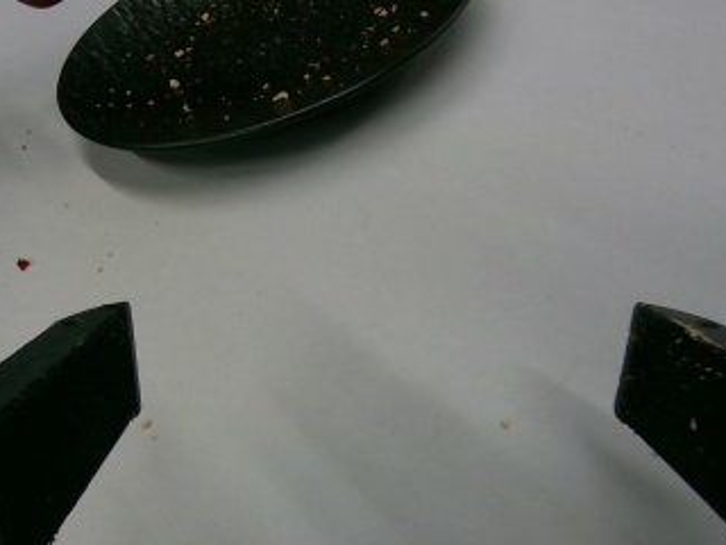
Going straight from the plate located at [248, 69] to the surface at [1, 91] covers 8 inches.
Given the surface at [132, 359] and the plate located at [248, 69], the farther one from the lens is the plate located at [248, 69].
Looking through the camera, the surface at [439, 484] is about 4 inches away.
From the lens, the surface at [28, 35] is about 14 inches away.
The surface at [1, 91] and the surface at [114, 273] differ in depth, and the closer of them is the surface at [114, 273].
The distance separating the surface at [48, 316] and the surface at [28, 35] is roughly 12 inches.
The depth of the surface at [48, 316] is 7 inches.
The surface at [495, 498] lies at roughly 4 inches from the camera.
